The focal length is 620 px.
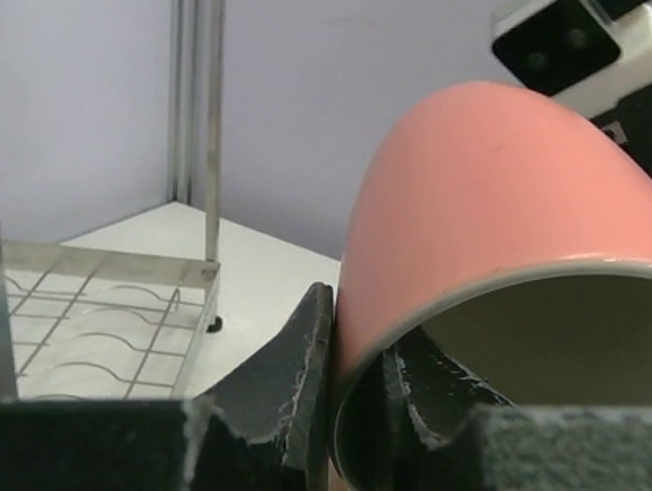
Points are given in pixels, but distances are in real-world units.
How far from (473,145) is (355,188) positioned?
2.161 feet

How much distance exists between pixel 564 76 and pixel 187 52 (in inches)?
26.31

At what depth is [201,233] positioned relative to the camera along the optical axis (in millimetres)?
806

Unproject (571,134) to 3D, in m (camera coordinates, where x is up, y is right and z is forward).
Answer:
(0.022, 0.049, 0.120)

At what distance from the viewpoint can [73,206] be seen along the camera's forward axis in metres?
0.773

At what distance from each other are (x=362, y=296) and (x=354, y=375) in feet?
0.046

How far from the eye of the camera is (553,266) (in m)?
0.087

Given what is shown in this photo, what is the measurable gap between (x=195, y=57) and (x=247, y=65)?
0.081m

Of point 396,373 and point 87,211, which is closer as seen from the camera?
point 396,373

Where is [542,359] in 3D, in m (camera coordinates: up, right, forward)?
(-0.030, 0.057, 0.159)

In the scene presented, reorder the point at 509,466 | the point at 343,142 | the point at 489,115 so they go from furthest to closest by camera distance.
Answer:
the point at 343,142
the point at 489,115
the point at 509,466

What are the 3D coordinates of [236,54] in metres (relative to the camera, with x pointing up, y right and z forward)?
(0.250, -0.117, 0.804)

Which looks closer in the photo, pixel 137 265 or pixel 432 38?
pixel 137 265

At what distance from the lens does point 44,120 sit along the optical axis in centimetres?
69.9

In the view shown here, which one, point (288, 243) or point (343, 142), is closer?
point (343, 142)

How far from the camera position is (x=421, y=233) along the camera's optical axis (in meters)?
0.105

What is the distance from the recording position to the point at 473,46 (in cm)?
64.9

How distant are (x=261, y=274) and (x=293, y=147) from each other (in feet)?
0.606

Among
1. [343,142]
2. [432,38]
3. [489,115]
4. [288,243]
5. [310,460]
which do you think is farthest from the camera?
[288,243]

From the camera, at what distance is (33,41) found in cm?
65.5

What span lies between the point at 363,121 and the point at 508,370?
2.001 feet

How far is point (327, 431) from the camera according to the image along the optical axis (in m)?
0.112

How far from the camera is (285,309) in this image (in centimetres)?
65.9
